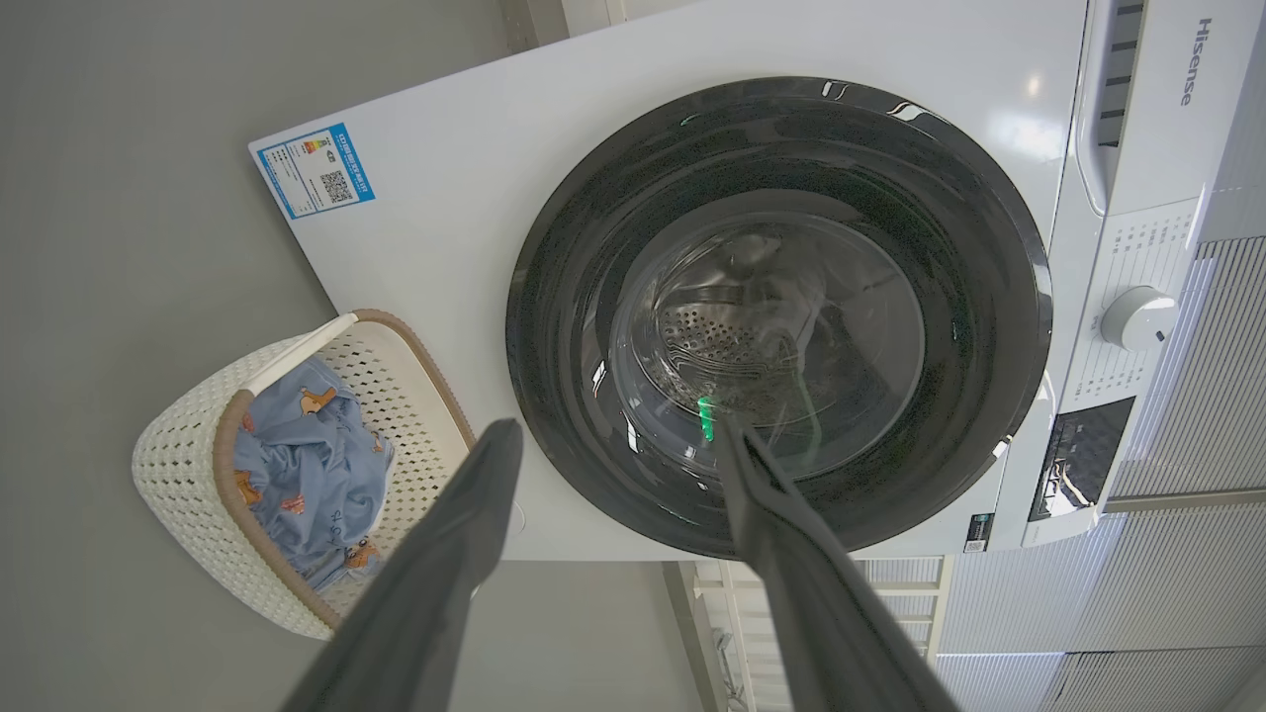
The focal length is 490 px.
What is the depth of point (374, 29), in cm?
64.0
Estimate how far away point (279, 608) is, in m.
0.363
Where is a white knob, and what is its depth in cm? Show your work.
Pixel: (1138, 315)
Edges: (1124, 348), (1154, 288)
Size in the image = √((1154 − 1124)² + (348 − 288)²) = 67 px
Actual size ≈ 5.2 cm
Depth = focal length × actual size ÷ size in the image = 490 × 5.2 ÷ 67 = 38.0 cm
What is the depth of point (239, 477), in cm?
34.3
